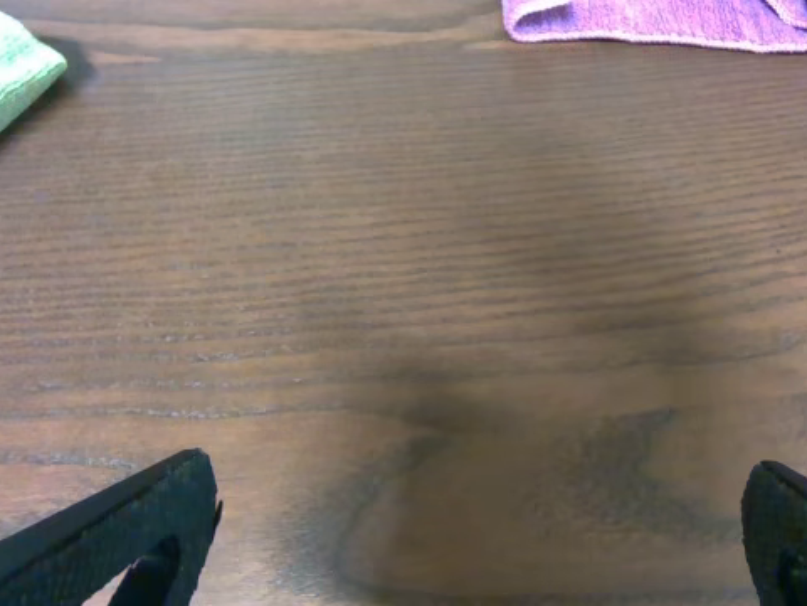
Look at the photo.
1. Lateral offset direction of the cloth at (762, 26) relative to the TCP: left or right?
Right
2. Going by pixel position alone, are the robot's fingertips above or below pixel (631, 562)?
Above
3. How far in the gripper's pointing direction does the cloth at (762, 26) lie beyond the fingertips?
23.3cm
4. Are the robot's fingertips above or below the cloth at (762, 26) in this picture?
Below
